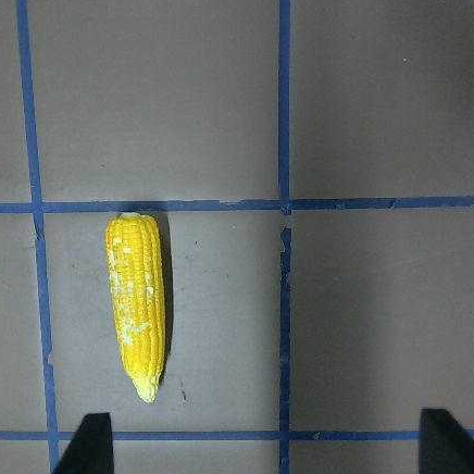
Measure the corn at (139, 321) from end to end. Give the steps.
True size ≈ 18.2 cm
Edges: (130, 214), (146, 401)
Apparent size = √((146 − 130)² + (401 − 214)²) = 188 px
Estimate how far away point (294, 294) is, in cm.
49.5
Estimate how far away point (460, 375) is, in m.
0.506
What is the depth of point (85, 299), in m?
0.499
